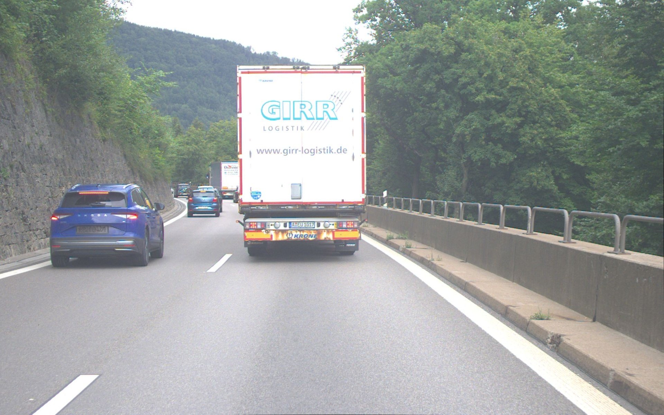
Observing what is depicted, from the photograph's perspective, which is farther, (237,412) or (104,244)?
(104,244)

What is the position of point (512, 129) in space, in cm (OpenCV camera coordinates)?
(822, -330, 5327)

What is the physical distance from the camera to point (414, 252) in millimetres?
27066

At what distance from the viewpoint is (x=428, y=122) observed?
63.4m

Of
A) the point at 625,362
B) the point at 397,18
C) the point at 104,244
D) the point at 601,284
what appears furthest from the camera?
the point at 397,18

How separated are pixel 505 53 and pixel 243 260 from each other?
31.2 metres

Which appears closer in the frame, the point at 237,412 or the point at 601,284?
the point at 237,412

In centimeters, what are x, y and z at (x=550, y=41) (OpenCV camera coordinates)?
(1077, -786, 5797)

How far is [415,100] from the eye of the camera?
7363 centimetres

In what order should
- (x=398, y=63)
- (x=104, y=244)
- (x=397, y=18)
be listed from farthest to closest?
(x=397, y=18) > (x=398, y=63) > (x=104, y=244)

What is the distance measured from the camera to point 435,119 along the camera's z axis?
6319 cm

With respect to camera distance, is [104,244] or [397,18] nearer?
[104,244]

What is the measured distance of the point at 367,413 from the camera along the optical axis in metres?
7.97

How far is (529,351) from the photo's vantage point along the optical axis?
1093cm

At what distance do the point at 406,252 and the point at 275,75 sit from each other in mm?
6210

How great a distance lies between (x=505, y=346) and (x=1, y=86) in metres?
19.0

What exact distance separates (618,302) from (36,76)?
23024 millimetres

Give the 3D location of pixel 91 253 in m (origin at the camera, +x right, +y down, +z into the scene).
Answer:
(-4.29, 0.90, 21.35)

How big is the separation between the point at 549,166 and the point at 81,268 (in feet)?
115

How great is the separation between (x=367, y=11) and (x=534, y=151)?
17.7 metres

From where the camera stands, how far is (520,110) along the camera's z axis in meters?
53.0

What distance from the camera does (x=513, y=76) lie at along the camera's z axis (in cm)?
5265

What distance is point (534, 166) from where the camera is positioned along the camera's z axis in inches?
2135
